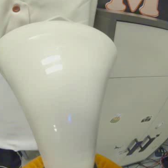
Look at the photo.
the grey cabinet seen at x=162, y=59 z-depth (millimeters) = 344
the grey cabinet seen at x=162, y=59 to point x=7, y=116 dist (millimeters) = 416
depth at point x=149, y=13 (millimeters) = 700
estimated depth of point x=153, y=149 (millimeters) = 786
